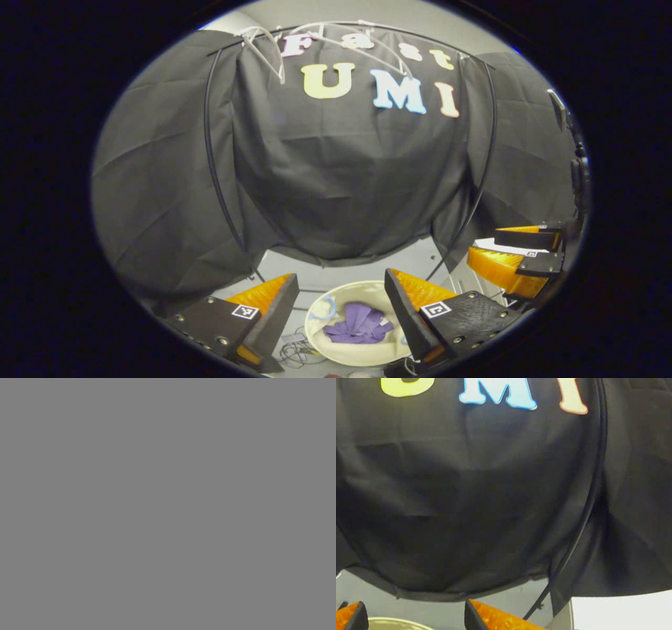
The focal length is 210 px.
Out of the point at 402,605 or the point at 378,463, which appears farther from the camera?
the point at 402,605

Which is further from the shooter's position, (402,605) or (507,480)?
(402,605)

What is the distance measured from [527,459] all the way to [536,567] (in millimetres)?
790

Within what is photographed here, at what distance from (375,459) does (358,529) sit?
0.45 m

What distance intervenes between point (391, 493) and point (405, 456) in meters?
0.20

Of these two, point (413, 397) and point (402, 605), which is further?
point (402, 605)

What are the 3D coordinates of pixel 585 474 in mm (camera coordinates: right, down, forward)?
(416, -159, 948)

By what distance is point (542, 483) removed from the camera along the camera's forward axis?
0.94 metres

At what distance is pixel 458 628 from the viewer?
3.318 ft

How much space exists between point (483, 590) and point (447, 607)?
268mm

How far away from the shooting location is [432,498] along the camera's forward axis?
0.85 meters

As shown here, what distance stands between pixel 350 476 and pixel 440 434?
0.45 m

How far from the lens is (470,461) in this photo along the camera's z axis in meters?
0.80

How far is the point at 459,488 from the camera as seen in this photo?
83.3cm

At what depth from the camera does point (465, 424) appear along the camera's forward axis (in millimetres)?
762

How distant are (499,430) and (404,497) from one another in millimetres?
525

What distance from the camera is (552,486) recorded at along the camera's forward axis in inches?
37.71

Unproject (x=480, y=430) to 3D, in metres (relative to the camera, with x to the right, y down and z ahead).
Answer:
(-0.072, -0.330, 0.778)

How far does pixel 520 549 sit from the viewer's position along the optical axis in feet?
3.58

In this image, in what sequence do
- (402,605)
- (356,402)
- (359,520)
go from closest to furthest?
1. (356,402)
2. (359,520)
3. (402,605)

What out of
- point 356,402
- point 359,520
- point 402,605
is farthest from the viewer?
point 402,605

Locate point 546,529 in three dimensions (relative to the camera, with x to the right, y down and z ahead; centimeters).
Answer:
(23.4, 14.6, 108.0)

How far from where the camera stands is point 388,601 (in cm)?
104.8
